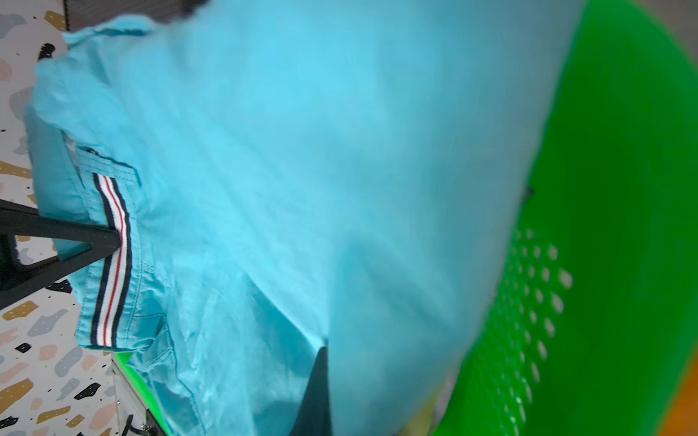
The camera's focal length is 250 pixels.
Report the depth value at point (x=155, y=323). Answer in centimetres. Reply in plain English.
The camera sees point (x=155, y=323) at a depth of 20.2 cm.
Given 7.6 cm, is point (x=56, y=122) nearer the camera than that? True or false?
False
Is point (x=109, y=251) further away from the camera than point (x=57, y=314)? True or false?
False
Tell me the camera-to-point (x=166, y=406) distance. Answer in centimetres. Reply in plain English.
The camera sees point (x=166, y=406) at a depth of 17.6 cm.
